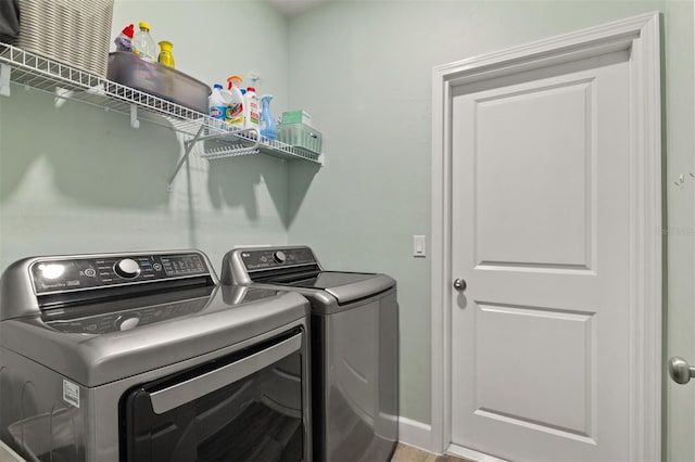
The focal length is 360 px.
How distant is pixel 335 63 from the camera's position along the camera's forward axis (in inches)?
86.0

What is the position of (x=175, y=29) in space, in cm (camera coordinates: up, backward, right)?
(92, -164, -79)

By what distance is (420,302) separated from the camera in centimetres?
192

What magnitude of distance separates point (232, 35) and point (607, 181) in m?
2.00

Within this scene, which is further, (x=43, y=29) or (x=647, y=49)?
(x=647, y=49)

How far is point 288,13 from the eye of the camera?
2.33 metres

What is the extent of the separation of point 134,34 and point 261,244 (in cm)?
117

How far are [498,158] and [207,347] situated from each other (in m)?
1.59

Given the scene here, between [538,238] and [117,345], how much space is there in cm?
171

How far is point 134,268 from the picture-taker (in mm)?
1229

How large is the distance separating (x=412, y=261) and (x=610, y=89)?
1.19 meters

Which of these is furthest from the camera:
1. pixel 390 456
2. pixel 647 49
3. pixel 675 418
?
pixel 390 456

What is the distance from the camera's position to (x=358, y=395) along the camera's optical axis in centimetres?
149

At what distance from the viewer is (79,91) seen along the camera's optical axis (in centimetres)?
125

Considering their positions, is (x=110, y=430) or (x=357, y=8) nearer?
(x=110, y=430)

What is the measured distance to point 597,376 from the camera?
1.61 metres

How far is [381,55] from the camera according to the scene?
2035 mm

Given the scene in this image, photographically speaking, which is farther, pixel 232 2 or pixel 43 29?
pixel 232 2

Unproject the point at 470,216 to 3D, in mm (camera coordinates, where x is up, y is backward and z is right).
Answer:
(77, -1876, 646)

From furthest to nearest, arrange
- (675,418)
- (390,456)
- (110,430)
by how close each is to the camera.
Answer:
1. (390,456)
2. (675,418)
3. (110,430)

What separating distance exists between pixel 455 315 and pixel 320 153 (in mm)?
1230

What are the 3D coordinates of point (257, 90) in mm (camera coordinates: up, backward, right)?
(823, -2096, -525)

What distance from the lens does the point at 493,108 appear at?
6.00 ft
